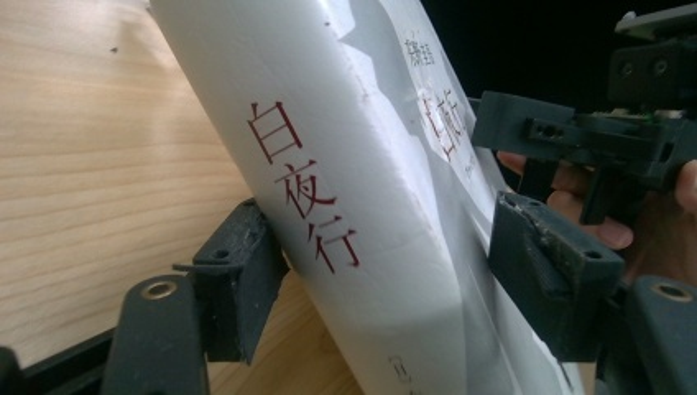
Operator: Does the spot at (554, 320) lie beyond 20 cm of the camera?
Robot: No.
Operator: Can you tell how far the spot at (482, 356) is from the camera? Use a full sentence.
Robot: From the lens, the spot at (482, 356) is about 8.3 cm away.
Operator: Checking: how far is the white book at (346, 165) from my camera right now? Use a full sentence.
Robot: The white book at (346, 165) appears at a camera distance of 7.7 cm.
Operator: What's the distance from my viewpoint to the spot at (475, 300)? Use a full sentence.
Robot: The range from the camera to the spot at (475, 300) is 8.5 cm.
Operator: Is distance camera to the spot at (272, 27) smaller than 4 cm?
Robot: No.
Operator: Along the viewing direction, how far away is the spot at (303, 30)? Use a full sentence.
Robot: Seen from the camera, the spot at (303, 30) lies at a depth of 7.3 cm.
